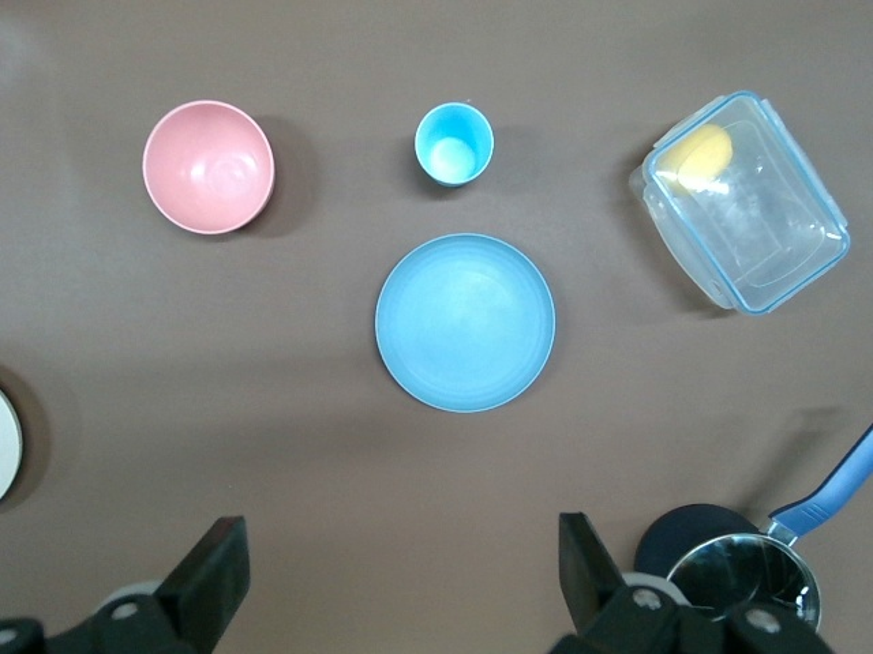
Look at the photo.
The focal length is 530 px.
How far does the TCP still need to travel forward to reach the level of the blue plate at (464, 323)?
Approx. 0.442 m
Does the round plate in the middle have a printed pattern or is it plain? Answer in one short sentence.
The plate is plain, with no printed pattern.
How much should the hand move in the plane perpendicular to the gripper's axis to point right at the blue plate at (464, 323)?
0.043 m to the right; 0.015 m up
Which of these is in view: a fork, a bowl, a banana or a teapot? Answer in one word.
Bowl
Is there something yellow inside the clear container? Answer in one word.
Yes
